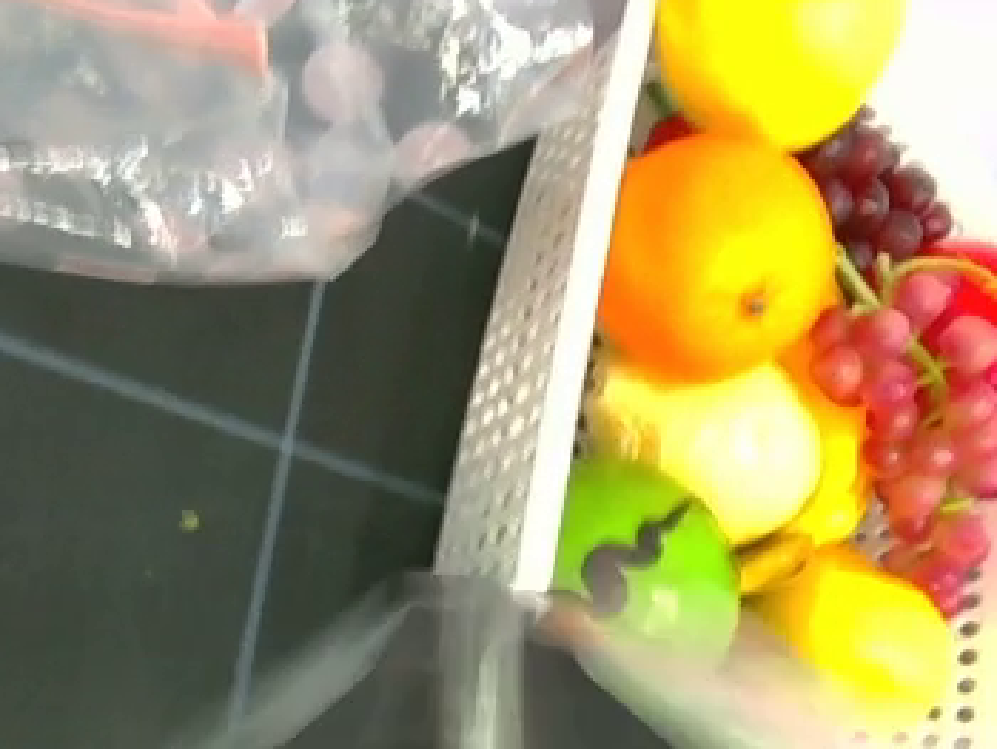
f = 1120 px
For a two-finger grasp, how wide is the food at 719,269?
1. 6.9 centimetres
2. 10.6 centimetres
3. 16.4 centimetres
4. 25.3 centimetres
1.
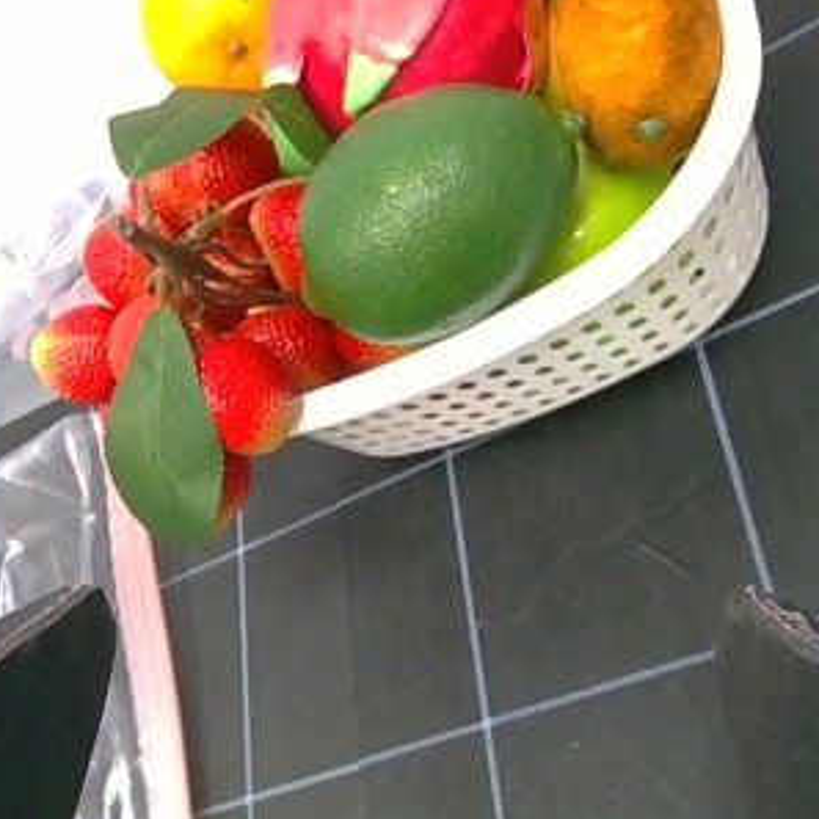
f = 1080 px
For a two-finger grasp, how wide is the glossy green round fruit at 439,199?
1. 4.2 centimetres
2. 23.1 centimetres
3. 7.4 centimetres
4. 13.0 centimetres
3.
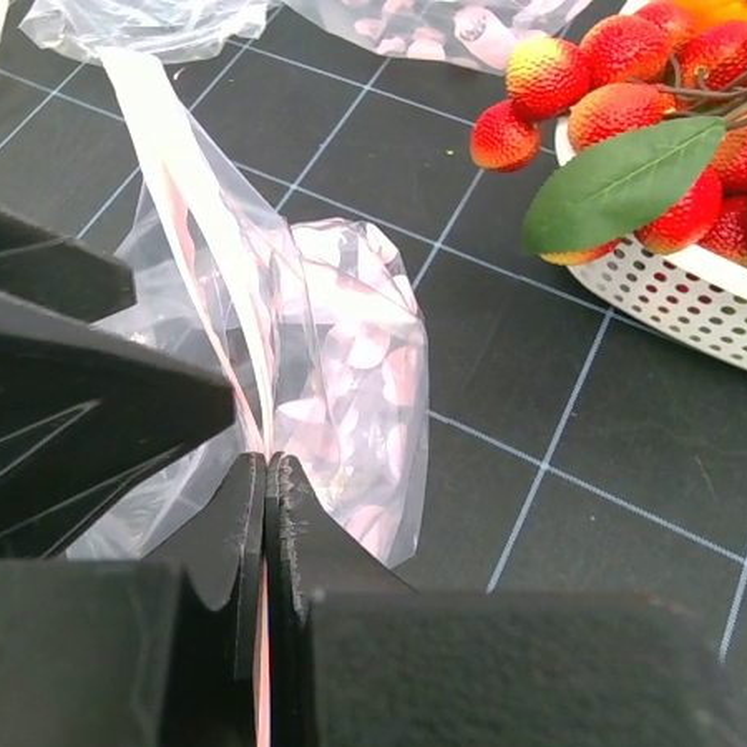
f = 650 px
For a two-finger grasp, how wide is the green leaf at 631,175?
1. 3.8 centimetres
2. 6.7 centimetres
1.
